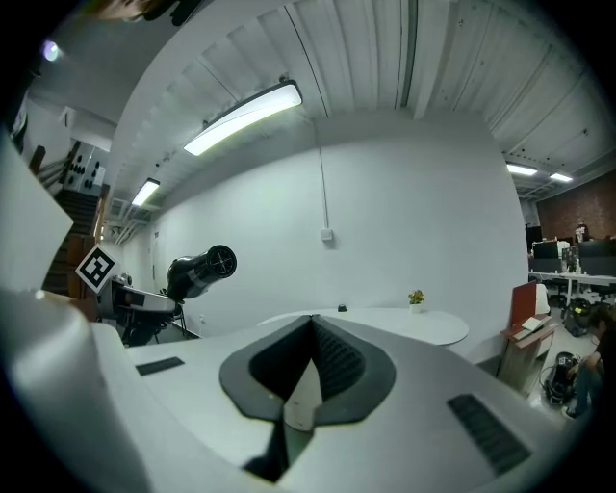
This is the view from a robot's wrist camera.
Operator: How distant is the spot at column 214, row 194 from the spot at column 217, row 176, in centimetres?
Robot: It comes to 26 cm.
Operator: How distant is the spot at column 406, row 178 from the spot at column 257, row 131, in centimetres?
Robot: It comes to 158 cm.
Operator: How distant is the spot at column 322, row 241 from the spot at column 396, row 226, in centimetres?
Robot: It comes to 55 cm.
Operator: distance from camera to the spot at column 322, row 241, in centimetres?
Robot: About 112 cm from the camera.
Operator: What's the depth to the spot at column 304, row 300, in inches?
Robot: It's 44 in away.
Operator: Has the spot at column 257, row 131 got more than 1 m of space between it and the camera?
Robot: yes
